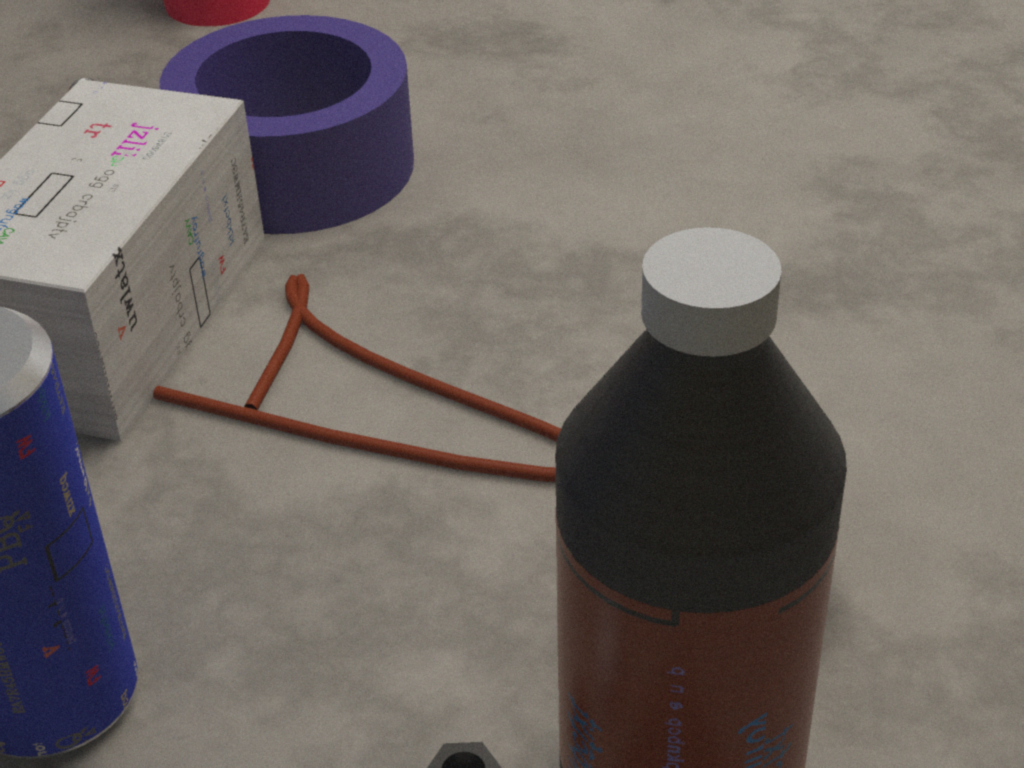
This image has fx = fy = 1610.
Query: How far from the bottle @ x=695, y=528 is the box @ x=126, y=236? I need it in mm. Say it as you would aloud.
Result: two hundred eighty-five millimetres
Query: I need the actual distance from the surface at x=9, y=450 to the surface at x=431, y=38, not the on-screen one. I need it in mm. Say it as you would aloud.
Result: four hundred sixty-three millimetres
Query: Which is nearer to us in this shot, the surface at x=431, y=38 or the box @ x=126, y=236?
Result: the box @ x=126, y=236
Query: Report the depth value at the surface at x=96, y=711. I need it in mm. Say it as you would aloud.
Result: four hundred seventy-three millimetres
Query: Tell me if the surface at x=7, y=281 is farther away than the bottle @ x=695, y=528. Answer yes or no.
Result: yes
